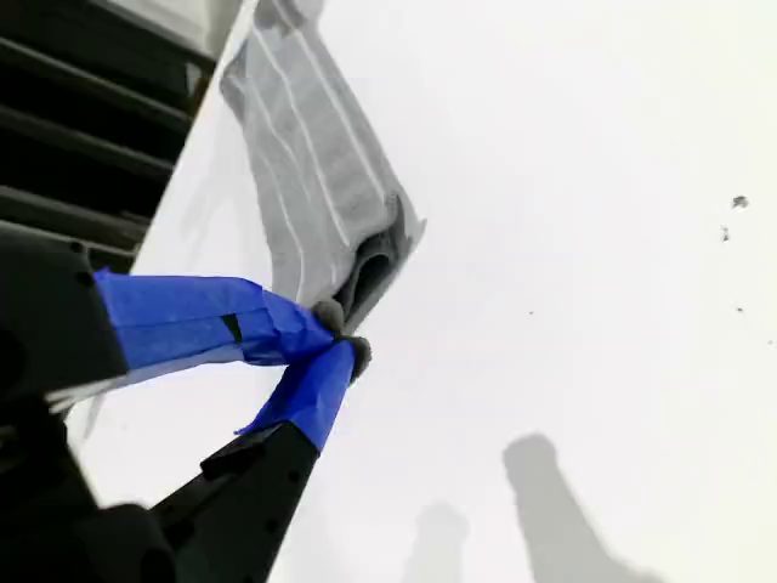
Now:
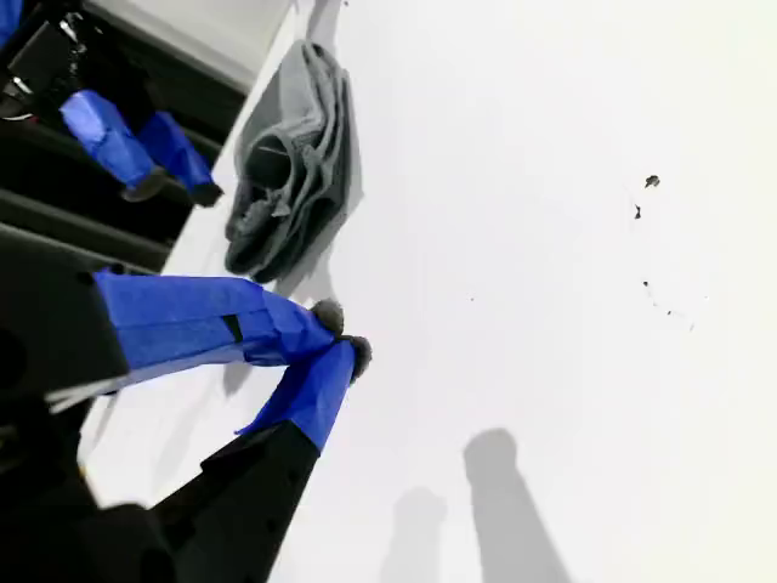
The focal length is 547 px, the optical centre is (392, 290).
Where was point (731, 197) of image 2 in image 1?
out of view
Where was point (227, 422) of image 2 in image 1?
hidden
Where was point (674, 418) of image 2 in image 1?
out of view
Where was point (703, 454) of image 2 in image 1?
out of view
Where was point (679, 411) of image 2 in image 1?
out of view
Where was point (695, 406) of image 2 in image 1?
out of view
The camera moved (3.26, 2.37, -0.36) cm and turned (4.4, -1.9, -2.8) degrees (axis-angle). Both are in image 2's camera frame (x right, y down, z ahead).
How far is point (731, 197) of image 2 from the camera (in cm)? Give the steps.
In image 1: out of view, so can't triangulate
Depth ~ 12.6 cm
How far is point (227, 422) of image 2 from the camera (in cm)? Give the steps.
In image 1: hidden, so can't triangulate
Depth ~ 35.0 cm
